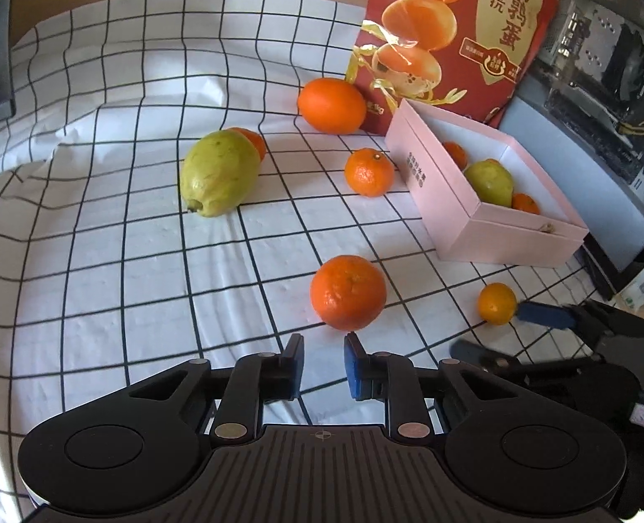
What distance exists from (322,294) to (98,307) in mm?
145

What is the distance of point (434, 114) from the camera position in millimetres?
341

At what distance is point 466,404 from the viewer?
64 mm

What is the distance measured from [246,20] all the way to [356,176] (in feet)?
0.80

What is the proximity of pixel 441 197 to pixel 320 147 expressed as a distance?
0.483 feet

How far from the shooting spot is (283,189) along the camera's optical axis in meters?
0.27

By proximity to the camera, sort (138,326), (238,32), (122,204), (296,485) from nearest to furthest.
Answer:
1. (296,485)
2. (138,326)
3. (122,204)
4. (238,32)

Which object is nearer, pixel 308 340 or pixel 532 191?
pixel 308 340

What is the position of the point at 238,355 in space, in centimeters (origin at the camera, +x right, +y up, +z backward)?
(-4.8, -5.4, -16.9)

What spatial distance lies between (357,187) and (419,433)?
238 millimetres

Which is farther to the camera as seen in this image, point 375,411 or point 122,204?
point 122,204

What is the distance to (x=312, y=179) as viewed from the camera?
0.29 metres

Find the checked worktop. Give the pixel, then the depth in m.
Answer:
(113,262), 0.185 m

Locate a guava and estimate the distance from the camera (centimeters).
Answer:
(219,172), 19.7 centimeters

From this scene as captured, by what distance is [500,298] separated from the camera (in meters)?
0.21

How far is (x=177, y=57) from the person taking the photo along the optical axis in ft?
0.81

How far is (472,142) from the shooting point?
373 mm

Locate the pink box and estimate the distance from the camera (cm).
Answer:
[466,208], 22.2 cm

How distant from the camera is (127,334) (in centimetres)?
15.7

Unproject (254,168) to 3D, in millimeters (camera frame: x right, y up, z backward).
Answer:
(-49, 68, -219)
